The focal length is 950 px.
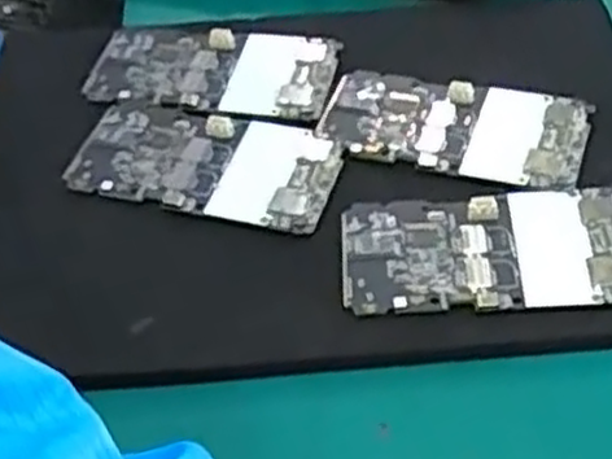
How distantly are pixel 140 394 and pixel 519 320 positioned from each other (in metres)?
0.167

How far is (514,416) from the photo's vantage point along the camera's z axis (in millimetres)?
391

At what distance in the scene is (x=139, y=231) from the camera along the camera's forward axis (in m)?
0.463

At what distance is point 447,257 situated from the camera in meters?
0.428

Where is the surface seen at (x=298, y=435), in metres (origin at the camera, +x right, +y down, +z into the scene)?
(-0.003, 0.087, 0.395)

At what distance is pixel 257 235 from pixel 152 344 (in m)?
0.075

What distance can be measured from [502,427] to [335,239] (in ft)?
0.382

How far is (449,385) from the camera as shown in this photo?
15.73 inches

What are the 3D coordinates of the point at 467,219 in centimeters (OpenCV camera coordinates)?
(7.5, -0.4, 44.0)

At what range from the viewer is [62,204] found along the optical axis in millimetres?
486

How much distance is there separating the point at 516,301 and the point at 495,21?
0.718 ft

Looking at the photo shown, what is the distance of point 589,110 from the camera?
0.484 metres

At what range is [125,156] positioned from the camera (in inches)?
19.14

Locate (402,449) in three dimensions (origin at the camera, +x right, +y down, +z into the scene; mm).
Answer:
(41, 92, 391)

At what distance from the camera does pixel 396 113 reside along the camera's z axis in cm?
49.7

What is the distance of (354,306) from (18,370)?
157 mm

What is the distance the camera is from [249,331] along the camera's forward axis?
0.409 m
